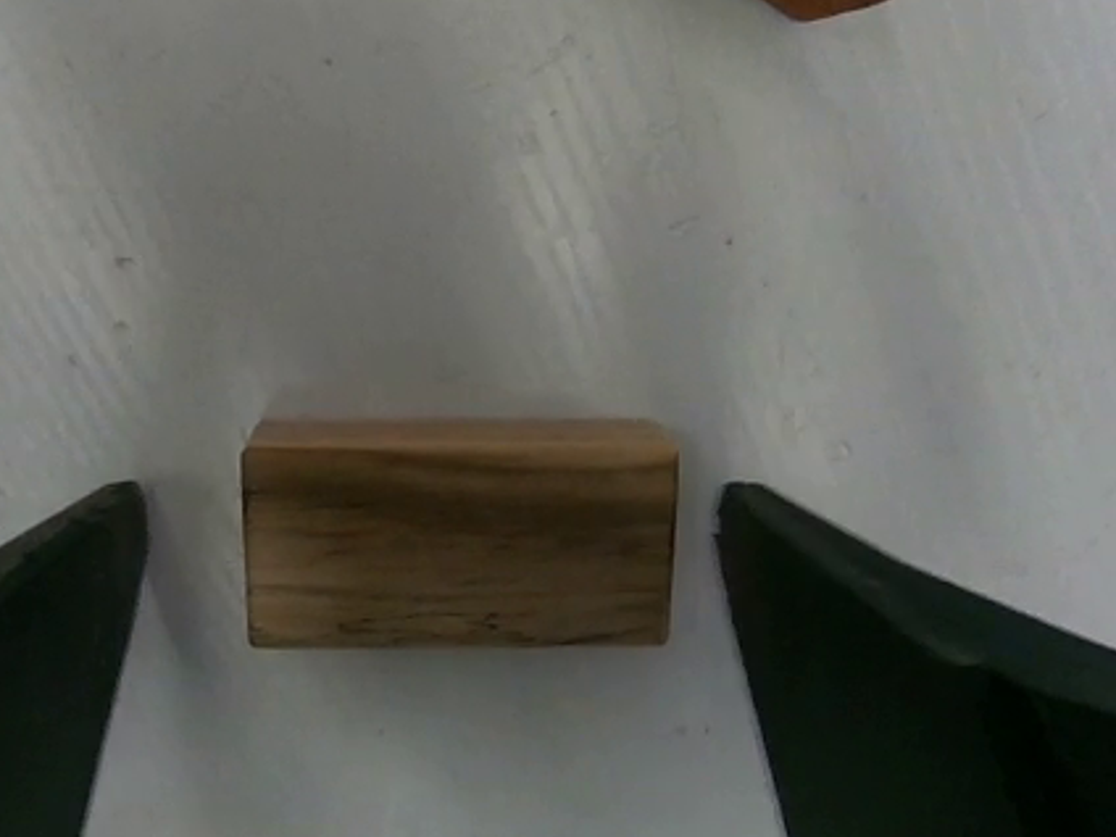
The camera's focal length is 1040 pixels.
The real width of the darker brown wooden slab at (454,530) is roughly 0.03 m.
The overall length of the darker brown wooden slab at (454,530) works out to 0.06 m.
The estimated depth of the darker brown wooden slab at (454,530) from the camera is 0.14 m.
